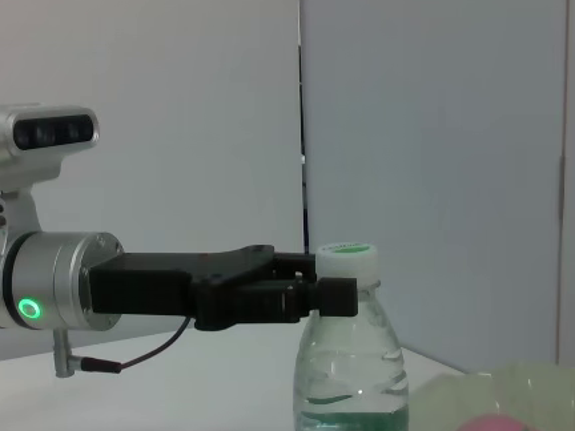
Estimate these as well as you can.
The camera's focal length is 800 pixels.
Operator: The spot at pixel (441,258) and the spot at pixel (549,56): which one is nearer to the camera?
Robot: spot at pixel (549,56)
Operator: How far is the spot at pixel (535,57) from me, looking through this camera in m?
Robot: 0.643
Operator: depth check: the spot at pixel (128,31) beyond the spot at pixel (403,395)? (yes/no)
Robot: Yes.
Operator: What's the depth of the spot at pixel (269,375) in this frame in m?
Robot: 0.771
